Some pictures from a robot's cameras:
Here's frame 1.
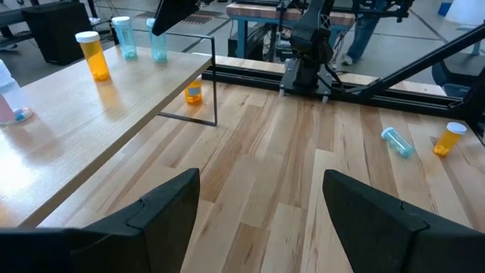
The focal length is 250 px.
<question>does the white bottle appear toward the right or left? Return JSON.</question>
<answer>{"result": "left"}</answer>
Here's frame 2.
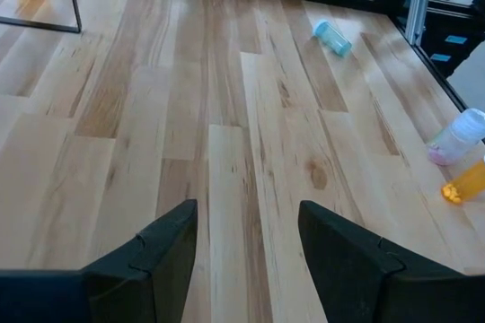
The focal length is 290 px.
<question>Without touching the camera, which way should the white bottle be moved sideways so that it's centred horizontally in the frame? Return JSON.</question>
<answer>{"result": "left"}</answer>
